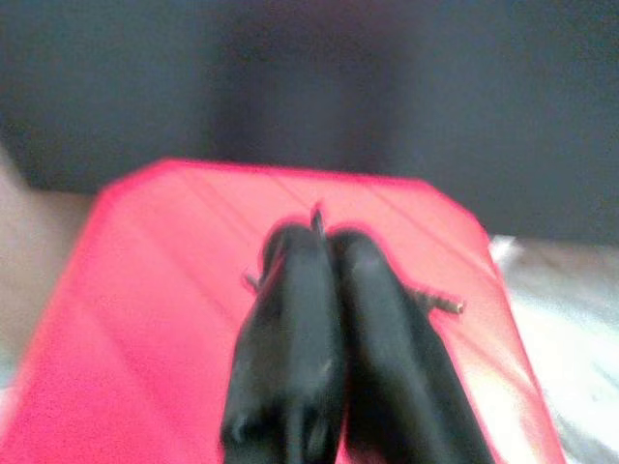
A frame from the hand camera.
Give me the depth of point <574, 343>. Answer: approximately 698 mm
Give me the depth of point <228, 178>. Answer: approximately 260 mm
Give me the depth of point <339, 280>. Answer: approximately 72 mm
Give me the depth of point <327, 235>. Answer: approximately 88 mm
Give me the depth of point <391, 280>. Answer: approximately 69 mm
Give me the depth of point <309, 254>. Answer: approximately 73 mm
